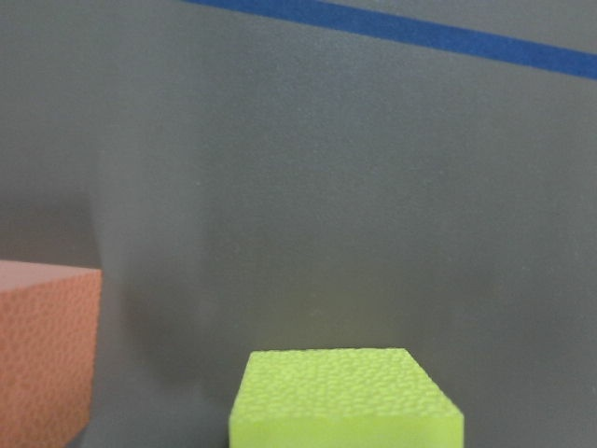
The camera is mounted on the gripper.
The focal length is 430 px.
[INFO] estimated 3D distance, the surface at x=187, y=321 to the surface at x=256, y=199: 56 millimetres
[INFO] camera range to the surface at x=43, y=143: 168 millimetres
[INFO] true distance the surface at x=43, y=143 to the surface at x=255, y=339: 113 millimetres
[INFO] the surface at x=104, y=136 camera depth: 169 millimetres
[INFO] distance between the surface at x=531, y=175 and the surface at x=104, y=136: 171 millimetres
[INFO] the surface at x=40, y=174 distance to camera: 168 millimetres
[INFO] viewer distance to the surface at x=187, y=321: 170 millimetres
